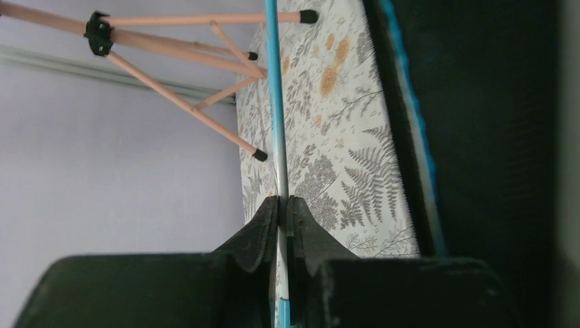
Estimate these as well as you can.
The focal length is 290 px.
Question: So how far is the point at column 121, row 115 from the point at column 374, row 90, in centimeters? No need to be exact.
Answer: About 69cm, straight-line.

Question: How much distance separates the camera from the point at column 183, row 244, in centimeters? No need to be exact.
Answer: It's roughly 67cm from the lens.

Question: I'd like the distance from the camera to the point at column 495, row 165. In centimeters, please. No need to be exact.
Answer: The depth is 18cm.

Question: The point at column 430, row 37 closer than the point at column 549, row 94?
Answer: no

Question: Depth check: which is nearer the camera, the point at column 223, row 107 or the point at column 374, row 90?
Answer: Should be the point at column 374, row 90.

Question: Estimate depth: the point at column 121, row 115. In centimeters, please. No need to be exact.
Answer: Looks like 75cm.

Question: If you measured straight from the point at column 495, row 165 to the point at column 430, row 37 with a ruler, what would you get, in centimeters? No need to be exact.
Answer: My estimate is 11cm.

